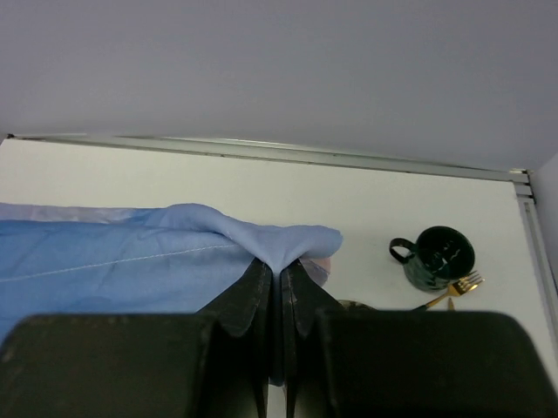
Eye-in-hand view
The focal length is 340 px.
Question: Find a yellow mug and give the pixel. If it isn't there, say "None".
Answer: None

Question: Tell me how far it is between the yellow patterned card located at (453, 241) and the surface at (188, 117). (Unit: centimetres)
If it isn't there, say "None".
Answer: None

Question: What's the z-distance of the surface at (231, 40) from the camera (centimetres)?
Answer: About 51.9 cm.

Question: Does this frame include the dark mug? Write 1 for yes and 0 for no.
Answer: 1

